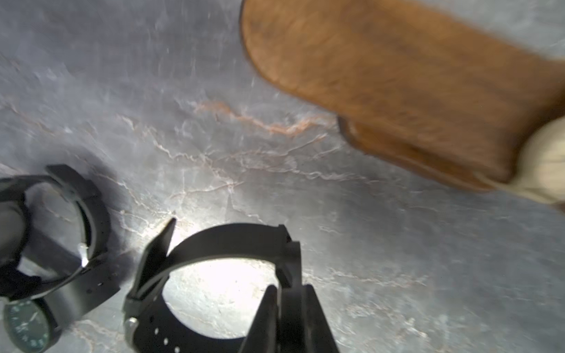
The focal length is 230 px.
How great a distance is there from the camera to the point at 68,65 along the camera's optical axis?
0.557 ft

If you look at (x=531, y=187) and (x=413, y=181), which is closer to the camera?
(x=531, y=187)

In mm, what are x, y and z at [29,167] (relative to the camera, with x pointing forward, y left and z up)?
(170, 182, 6)

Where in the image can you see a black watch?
(226, 237)

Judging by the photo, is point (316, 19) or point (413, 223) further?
point (413, 223)

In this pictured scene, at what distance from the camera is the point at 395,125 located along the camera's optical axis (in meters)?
0.094

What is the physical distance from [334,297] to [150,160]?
166mm

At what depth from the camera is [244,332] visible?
17.4 cm

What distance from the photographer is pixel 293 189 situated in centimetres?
17.4

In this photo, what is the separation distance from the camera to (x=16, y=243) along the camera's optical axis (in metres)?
0.159

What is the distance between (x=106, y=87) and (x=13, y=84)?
0.066 metres

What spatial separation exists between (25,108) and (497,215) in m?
0.360

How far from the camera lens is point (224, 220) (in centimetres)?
17.3

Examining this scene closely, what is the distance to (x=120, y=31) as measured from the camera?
17.0 centimetres

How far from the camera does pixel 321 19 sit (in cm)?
8.9

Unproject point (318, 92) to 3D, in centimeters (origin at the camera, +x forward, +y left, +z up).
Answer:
(9.4, -1.5, 3.2)

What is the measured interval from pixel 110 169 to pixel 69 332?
0.111m
